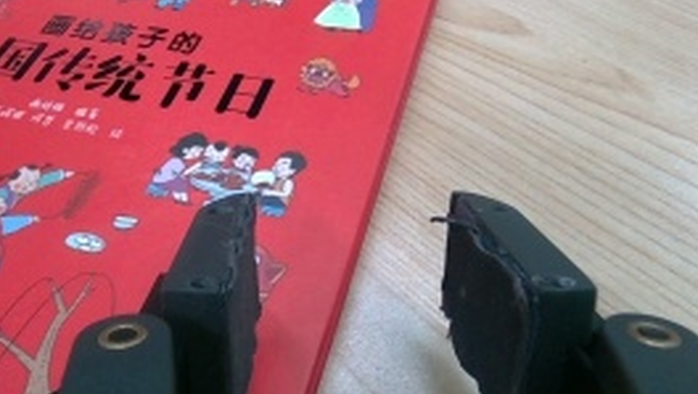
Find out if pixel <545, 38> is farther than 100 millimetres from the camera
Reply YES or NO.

YES

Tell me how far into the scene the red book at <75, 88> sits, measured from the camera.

158 millimetres

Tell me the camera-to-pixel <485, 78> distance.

170 millimetres

